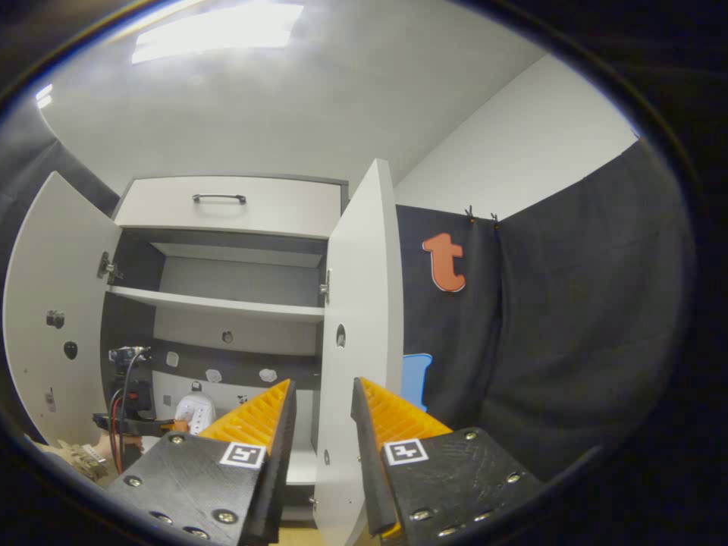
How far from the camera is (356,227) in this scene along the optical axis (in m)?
0.275

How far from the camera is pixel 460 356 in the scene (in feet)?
2.768

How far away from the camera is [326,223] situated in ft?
1.466

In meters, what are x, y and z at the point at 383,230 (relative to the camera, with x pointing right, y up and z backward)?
(0.017, 0.040, -0.204)

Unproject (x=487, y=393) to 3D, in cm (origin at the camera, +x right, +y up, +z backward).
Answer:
(54.8, -55.6, -81.9)

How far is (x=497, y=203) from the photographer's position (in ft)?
4.073

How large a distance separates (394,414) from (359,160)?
243.0 centimetres

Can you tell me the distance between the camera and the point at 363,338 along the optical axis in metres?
0.218

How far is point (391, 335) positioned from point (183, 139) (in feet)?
7.894

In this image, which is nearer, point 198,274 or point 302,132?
point 198,274

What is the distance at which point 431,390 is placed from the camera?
2.615 feet

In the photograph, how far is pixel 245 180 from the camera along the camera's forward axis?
0.424 metres

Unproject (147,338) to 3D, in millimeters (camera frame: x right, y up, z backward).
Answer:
(-590, -209, -451)

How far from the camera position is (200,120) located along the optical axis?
1250 millimetres

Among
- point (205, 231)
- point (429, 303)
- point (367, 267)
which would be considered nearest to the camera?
point (367, 267)

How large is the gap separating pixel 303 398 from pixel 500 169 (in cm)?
167.3

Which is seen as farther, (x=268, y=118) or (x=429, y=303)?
(x=268, y=118)

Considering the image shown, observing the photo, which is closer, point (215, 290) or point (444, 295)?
point (215, 290)

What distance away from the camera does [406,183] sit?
2327 millimetres

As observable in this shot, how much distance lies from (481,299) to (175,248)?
1.088 m

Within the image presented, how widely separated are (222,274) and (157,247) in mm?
216

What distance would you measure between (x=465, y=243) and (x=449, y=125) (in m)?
1.528

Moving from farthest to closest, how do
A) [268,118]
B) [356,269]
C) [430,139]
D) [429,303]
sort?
1. [430,139]
2. [268,118]
3. [429,303]
4. [356,269]
